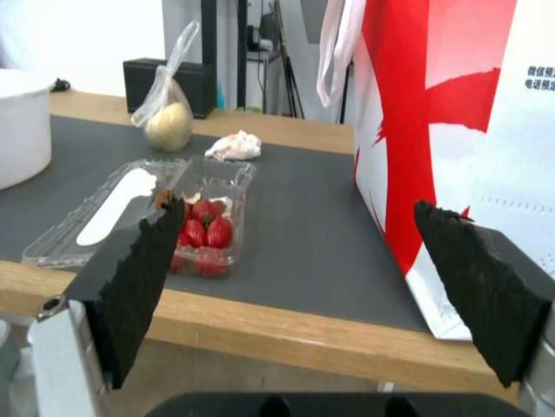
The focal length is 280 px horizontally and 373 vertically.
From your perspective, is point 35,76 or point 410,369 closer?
point 410,369

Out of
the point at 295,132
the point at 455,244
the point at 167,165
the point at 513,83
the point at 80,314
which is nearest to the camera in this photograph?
the point at 80,314

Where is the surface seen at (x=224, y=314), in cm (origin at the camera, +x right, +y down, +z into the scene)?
(-4.9, 7.5, 25.5)

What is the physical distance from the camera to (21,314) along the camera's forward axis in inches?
10.69

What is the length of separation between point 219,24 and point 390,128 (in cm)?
110.6

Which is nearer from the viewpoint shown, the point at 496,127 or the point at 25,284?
the point at 496,127

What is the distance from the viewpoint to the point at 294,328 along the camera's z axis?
0.822 feet

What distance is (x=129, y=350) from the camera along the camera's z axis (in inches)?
3.17

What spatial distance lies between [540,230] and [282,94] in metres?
3.032

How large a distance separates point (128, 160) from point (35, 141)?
0.125 metres

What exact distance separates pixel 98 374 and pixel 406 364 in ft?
0.812

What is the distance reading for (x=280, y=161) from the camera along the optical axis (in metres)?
0.546

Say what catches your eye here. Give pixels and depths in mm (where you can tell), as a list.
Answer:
- tray (150, 211)
- takeout bag (457, 121): 212 mm

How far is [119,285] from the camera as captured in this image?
0.256ft

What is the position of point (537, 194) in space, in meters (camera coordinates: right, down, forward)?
(0.201, -0.005, 0.215)

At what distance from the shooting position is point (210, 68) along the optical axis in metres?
0.789

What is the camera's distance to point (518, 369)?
0.256 feet

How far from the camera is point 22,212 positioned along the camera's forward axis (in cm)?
34.6
